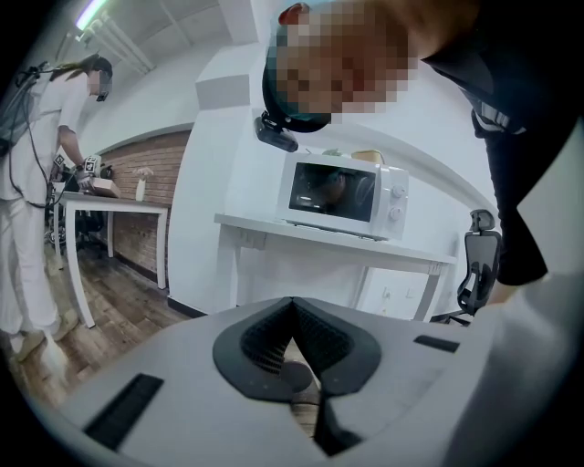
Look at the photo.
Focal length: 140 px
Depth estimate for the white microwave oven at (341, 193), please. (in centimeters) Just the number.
41.2
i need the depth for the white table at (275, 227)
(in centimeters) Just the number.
30.7
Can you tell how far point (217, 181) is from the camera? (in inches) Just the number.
28.4
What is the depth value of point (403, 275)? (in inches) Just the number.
34.9
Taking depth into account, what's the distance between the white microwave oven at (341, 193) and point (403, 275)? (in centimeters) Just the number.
98.9
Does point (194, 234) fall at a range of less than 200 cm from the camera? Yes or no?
Yes.
